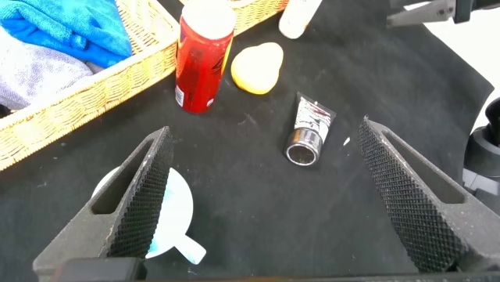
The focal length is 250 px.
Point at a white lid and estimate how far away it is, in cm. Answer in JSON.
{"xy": [208, 16], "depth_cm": 25.0}
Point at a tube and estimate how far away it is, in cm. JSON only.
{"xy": [315, 117], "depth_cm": 38.4}
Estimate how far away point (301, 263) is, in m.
0.311
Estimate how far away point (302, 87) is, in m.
0.444
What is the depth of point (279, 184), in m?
0.350
